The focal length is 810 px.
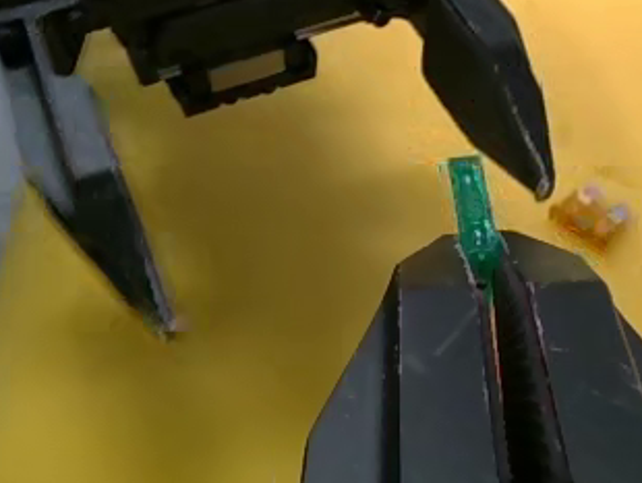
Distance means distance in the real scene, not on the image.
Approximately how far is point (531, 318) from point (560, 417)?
1.3cm

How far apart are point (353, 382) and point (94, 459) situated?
5.23 inches

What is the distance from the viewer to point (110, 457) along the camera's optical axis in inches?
7.41

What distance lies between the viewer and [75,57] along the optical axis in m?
0.169

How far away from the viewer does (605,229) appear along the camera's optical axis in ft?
0.716

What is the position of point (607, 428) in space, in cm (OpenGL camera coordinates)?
(2.3, -1.5, -6.4)

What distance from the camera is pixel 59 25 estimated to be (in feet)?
0.548

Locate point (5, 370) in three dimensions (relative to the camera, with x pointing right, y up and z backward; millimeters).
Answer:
(-75, -30, -205)

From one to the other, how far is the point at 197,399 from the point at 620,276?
113 mm

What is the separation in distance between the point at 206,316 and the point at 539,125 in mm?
98

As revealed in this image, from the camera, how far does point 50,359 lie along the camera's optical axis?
8.10 inches

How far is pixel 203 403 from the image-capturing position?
0.195m

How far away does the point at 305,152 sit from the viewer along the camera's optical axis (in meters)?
0.245

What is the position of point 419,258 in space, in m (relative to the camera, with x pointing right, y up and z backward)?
(0.011, -0.002, -0.087)

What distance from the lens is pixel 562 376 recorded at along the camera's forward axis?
68 mm

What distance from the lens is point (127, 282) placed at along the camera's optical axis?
0.141 m

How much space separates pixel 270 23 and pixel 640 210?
11.7 centimetres

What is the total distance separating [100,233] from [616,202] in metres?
0.150

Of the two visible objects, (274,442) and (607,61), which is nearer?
(274,442)
